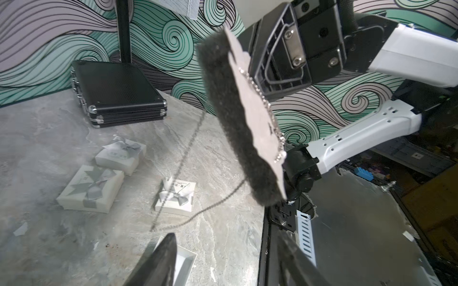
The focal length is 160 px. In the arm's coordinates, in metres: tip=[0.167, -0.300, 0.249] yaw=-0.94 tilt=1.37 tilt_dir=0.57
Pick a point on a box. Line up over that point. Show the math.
Box: pixel (89, 193)
Where the gripper would land: (226, 236)
Offset right in the picture ~ -0.191 m
Offset up in the picture ~ 0.126 m
Picture right, in the arm's axes = (cos(yaw), sin(yaw)) = (cos(-0.94), sin(-0.94)) = (0.590, -0.808)
Picture up, in the arm's axes = (-sin(yaw), cos(yaw)) = (0.808, 0.590)
Move = offset right * picture right + offset up * picture up = -0.191 * (0.590, -0.808) + 0.126 * (0.808, 0.590) = (-0.011, 0.229) m
Goal = tip + move = (0.167, -0.300) + (-0.011, 0.229) = (0.156, -0.071) m
Distance to move = sqrt((-0.011)**2 + 0.229**2) = 0.229 m
Lined up already (within 0.02 m)? 0.229 >= 0.02, so no
